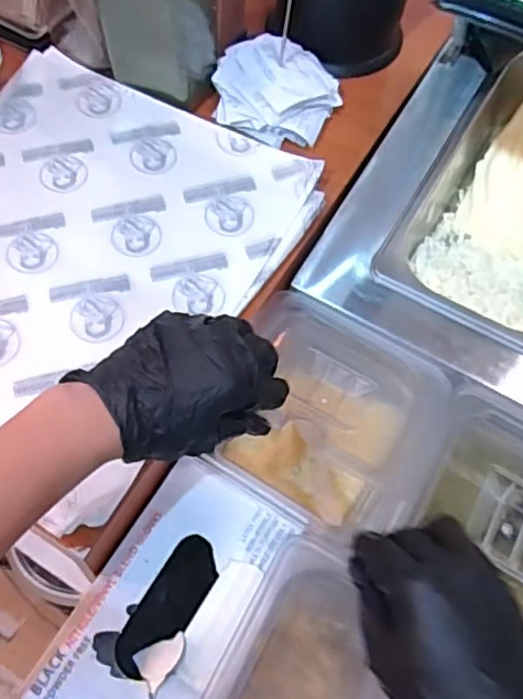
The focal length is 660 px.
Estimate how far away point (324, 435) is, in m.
0.483
